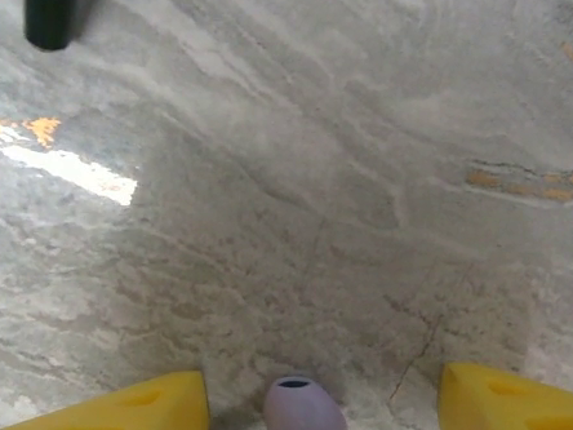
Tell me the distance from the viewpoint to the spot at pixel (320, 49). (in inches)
Somewhere near 2.8 in.

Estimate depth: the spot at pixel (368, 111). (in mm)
About 74 mm from the camera.

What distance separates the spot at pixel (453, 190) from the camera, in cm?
The camera is 7.8 cm from the spot at pixel (453, 190).

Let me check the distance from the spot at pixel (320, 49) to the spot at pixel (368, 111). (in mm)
11 mm or so.

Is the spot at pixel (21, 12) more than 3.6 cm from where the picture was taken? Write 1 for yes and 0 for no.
1

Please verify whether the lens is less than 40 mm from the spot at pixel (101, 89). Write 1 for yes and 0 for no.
0

